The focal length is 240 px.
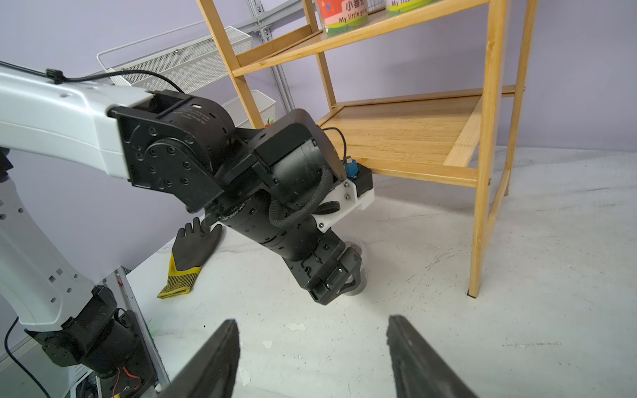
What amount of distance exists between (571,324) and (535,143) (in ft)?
1.31

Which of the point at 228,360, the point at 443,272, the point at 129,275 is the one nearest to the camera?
the point at 228,360

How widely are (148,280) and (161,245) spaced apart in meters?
0.17

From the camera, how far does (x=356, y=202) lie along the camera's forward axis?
28.4cm

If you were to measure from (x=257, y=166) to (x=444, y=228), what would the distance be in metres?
0.36

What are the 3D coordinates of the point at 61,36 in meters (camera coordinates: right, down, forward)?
(-0.557, -0.327, 0.488)

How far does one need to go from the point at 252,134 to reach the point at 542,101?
1.930 ft

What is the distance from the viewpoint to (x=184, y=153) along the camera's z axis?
161mm

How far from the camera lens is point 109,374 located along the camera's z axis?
15.07 inches

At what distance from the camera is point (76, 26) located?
0.50 m

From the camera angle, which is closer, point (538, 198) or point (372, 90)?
point (538, 198)

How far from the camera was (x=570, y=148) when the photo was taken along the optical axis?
0.50 m

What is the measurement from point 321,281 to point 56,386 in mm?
540

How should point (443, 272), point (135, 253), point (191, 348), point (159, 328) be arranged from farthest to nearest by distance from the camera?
point (135, 253), point (159, 328), point (191, 348), point (443, 272)

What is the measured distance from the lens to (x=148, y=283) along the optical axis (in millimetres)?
557

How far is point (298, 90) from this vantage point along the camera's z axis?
2.906ft

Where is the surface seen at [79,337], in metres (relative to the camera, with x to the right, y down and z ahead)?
(-0.336, 0.181, 0.325)

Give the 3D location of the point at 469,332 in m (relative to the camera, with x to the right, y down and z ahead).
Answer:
(0.184, 0.151, 0.297)

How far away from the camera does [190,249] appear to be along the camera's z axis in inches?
22.62

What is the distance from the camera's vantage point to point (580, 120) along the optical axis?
18.31 inches

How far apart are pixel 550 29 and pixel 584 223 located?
1.037 feet

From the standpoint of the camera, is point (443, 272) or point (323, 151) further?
point (443, 272)
